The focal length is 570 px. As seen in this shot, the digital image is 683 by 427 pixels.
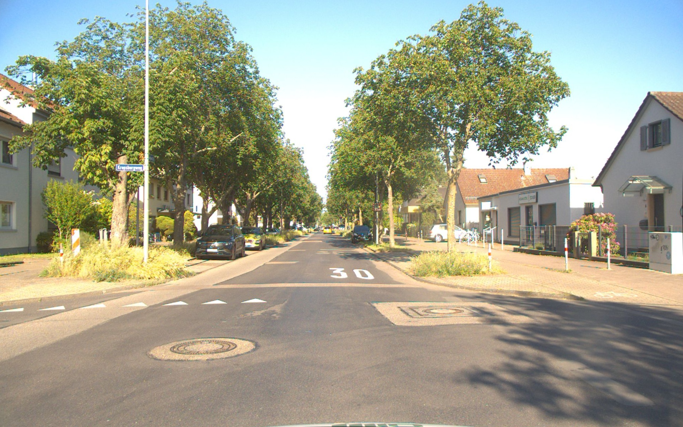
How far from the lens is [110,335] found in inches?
313

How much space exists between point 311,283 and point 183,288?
10.7 feet

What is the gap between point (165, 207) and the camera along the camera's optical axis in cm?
5887

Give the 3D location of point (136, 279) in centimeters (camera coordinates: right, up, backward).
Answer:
(-594, -187, -1618)

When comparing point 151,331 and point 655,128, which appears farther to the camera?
point 655,128

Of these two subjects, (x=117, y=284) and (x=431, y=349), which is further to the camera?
(x=117, y=284)

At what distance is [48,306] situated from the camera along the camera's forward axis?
11.8 metres

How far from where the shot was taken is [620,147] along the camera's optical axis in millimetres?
24599

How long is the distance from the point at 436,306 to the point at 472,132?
10.1 meters

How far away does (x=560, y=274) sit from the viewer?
54.5 feet

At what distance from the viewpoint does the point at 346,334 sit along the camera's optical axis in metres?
7.85

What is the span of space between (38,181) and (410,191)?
31757mm

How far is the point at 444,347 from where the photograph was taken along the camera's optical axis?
7.12 meters

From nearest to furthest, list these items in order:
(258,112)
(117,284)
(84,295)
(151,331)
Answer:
(151,331) → (84,295) → (117,284) → (258,112)

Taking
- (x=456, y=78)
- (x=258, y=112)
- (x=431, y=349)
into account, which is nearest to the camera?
(x=431, y=349)

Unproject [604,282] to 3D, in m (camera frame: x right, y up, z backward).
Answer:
(6.54, -1.75, -14.60)

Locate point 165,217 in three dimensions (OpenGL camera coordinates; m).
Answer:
(-17.33, -0.68, -54.78)

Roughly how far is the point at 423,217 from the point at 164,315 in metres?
55.7

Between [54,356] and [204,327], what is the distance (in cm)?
215

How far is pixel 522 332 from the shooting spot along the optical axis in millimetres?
8028

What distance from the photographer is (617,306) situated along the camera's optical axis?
10728 millimetres

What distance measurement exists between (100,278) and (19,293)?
2.35 metres

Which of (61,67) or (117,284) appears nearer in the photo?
(117,284)
